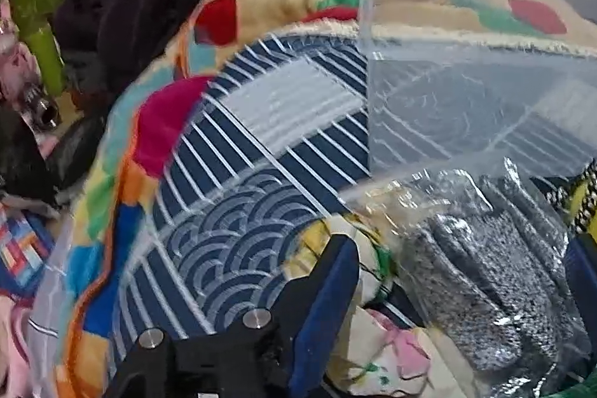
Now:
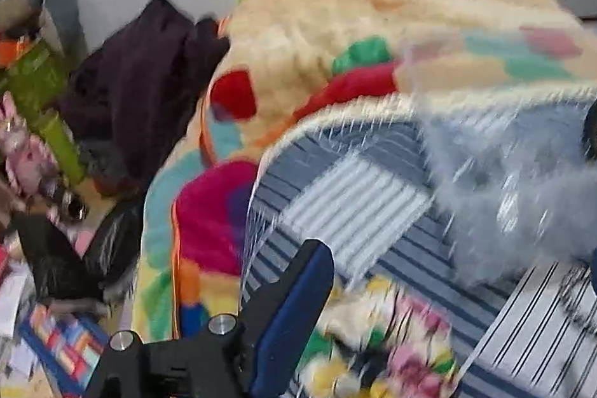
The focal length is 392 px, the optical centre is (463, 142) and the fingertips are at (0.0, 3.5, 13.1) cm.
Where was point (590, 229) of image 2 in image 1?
[517, 151]
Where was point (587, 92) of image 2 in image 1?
[557, 47]
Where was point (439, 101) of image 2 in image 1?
[407, 28]
